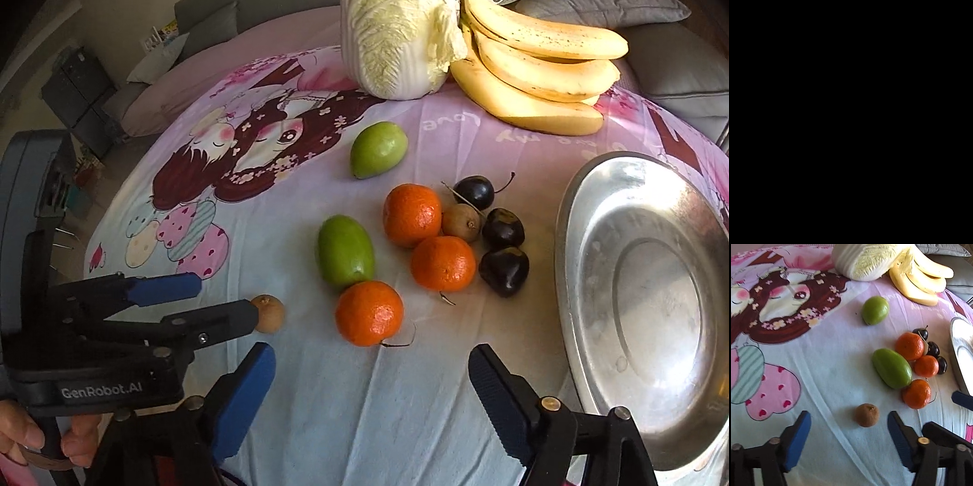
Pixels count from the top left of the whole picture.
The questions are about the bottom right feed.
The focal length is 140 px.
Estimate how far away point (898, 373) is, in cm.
15.0
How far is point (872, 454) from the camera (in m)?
0.14
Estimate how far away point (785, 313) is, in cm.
17.0
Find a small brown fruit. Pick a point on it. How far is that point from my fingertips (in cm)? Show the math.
Where the fingertips would meet: at (848, 413), depth ≈ 13.1 cm
Small brown fruit: at (866, 415), depth ≈ 13.3 cm
Ahead = object depth - fingertip depth = 13.3 - 13.1 = 0.2 cm
Right of the fingertips ≈ 1.8 cm
Down from the fingertips ≈ 0.2 cm
Distance = √(ahead² + right² + down²) = √(0.2² + 1.8² + 0.2²) = 1.8 cm
